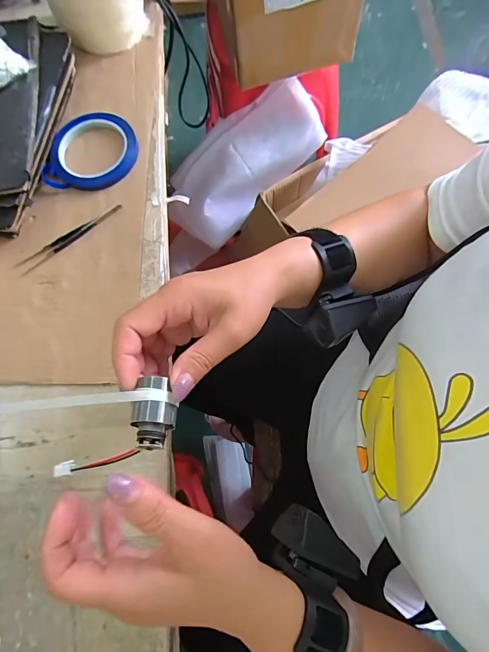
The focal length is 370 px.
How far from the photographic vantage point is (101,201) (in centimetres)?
43.5

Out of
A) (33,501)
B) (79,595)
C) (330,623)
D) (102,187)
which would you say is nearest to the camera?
(79,595)

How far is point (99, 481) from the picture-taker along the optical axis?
32.9 cm

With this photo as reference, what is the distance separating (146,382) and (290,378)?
1.074ft

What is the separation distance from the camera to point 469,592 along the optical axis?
0.600 feet

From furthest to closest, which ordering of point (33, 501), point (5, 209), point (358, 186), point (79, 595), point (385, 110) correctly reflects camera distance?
point (385, 110), point (358, 186), point (5, 209), point (33, 501), point (79, 595)

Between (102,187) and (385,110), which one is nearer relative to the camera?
(102,187)

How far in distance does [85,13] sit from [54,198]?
0.221 m

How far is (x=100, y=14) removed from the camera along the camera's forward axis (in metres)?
0.474

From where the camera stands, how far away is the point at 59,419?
13.92 inches

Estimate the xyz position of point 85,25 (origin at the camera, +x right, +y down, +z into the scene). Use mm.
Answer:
(-193, -355, 485)

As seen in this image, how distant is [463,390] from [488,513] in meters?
0.067

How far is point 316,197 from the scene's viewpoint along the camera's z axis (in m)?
0.860

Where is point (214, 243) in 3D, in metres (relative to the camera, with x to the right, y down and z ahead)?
(-0.084, -0.211, 1.036)

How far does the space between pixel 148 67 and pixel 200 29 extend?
1296mm

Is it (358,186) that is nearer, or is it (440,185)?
(440,185)

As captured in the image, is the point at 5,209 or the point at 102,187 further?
the point at 102,187

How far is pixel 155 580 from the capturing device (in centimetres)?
17.6

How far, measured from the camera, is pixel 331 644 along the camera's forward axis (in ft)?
0.655

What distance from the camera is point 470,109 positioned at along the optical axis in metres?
0.866

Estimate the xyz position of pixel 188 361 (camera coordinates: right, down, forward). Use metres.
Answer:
(-0.036, 0.025, 0.233)

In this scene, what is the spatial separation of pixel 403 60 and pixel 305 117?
32.08 inches

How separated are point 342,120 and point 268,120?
64.2 cm
